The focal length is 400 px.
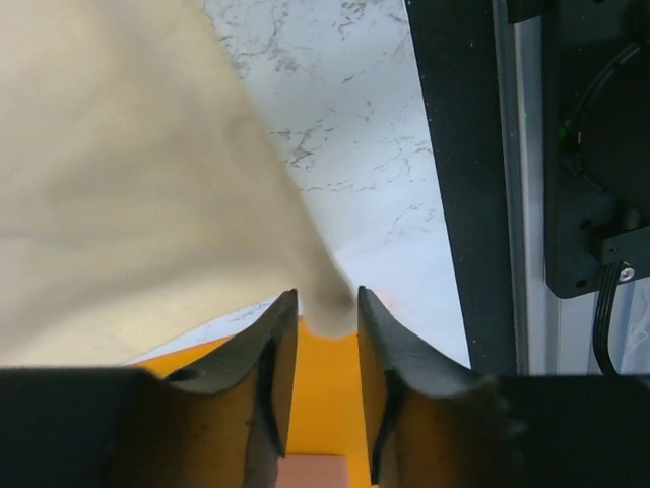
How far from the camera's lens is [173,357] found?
0.786 ft

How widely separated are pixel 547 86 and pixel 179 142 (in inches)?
6.08

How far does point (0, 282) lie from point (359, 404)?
221 millimetres

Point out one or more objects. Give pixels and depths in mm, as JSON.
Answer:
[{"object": "orange sheet", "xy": [323, 407], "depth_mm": 274}]

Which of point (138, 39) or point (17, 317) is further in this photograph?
point (17, 317)

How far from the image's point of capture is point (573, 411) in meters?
0.032

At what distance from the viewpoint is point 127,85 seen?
153 mm

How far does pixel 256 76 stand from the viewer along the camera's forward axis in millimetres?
155

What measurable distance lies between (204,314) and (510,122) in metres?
0.182

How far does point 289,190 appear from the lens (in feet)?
0.604

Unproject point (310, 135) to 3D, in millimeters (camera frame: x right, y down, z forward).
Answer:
(-9, -47, 170)

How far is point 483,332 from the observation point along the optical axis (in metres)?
0.251

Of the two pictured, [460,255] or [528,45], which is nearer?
[528,45]

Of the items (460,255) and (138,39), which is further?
(460,255)

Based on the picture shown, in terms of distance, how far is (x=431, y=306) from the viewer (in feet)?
0.766

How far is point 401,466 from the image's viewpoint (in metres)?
0.066

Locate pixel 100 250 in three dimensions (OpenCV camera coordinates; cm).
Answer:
(-11.3, 0.2, 19.4)

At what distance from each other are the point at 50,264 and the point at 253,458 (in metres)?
0.183
